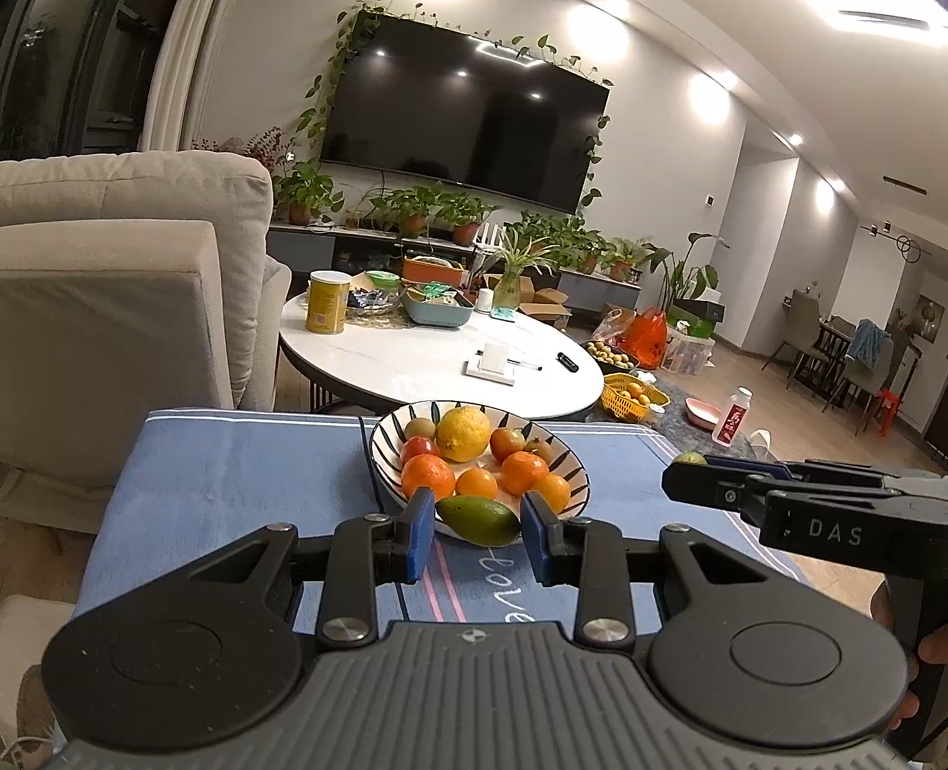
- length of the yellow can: 13 centimeters.
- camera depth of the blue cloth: 31 centimeters.
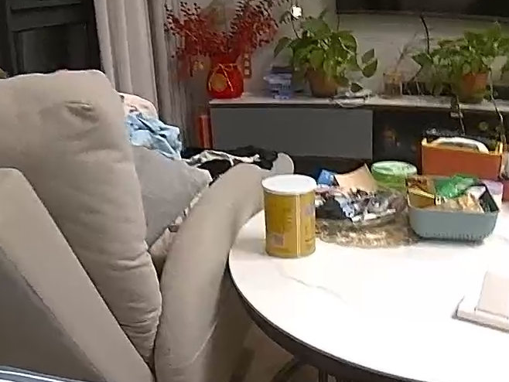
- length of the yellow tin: 14 centimeters.
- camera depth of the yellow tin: 90 centimeters.
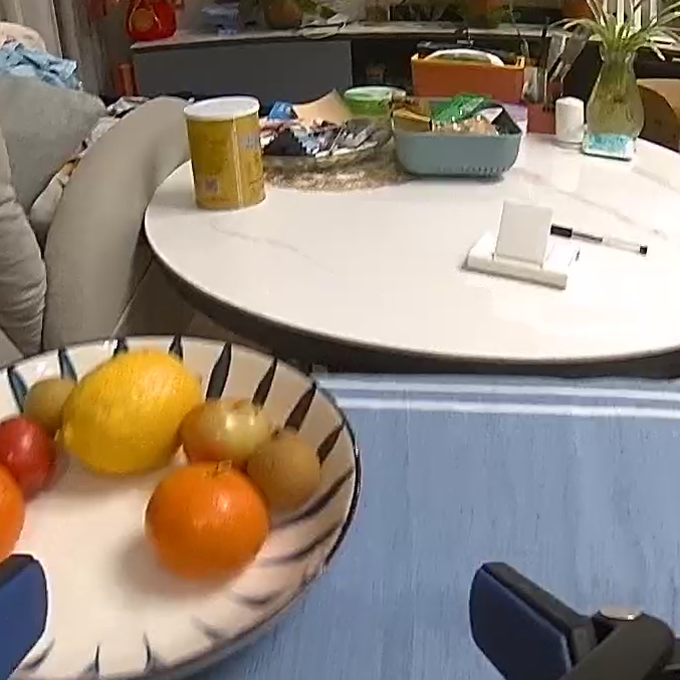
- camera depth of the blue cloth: 26 centimeters.
